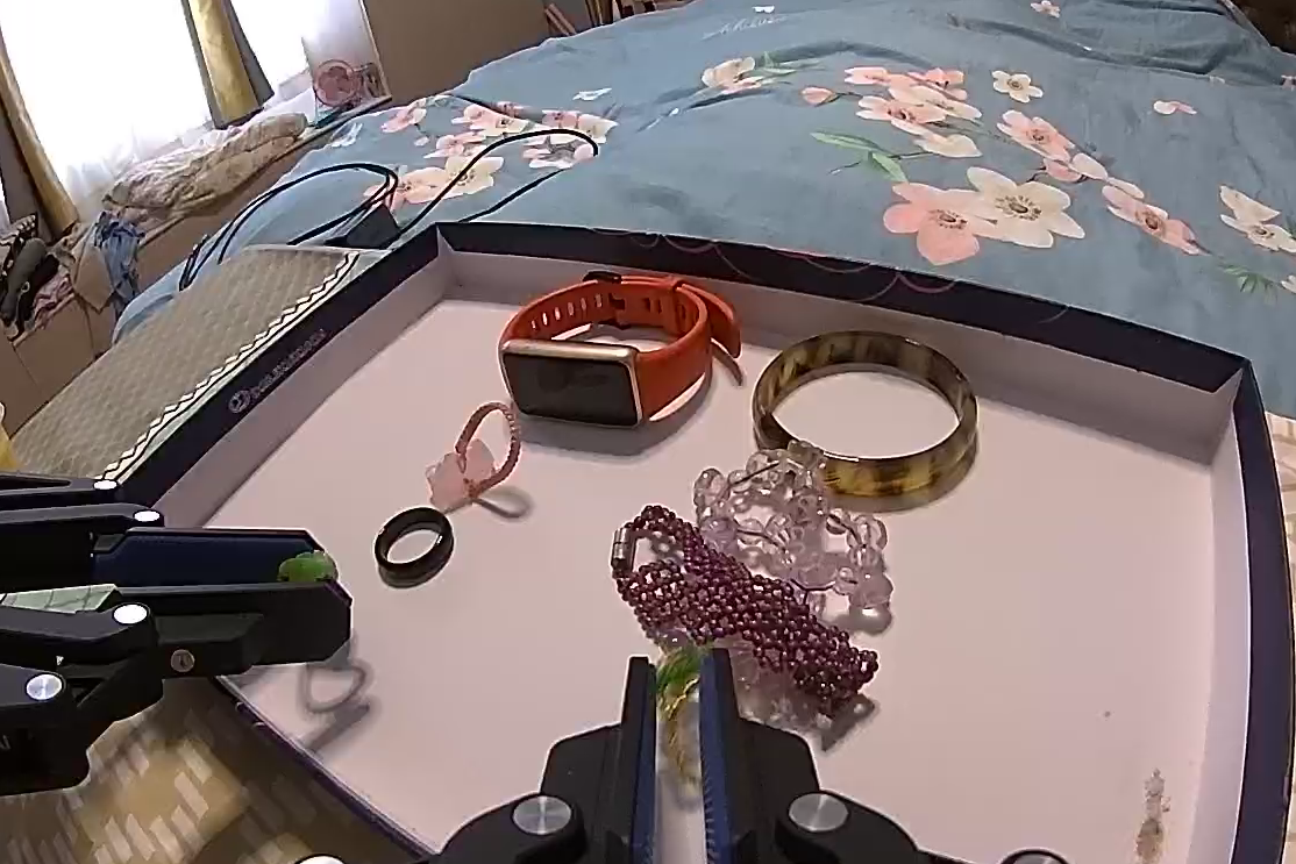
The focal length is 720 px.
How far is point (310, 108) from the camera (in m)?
1.985
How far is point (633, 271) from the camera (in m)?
0.240
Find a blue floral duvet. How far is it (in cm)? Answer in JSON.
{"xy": [1039, 125], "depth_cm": 55.5}
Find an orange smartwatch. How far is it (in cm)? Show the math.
Position in the image: (567, 383)
Edges: (500, 340), (711, 356)
Apparent span = √((711 − 500)² + (356 − 340)²) = 212 px
Real span ≈ 6.2 cm
Depth = focal length × real span / apparent span = 720 × 6.2 / 212 = 21.1 cm
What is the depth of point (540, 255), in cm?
25.7
